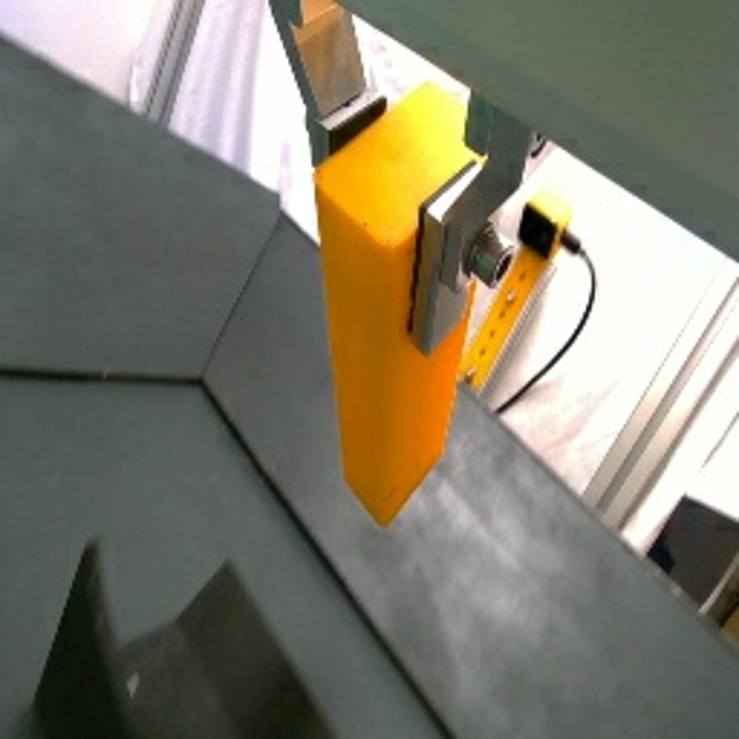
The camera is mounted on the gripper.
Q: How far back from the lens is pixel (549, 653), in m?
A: About 0.362 m from the camera.
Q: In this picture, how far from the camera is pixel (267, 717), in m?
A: 0.252 m, roughly.
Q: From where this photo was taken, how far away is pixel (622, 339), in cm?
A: That's 50.0 cm.
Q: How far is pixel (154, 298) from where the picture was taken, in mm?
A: It's roughly 457 mm from the lens.
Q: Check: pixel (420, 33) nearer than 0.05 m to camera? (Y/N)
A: N
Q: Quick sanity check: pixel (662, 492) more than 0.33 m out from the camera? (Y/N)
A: Y
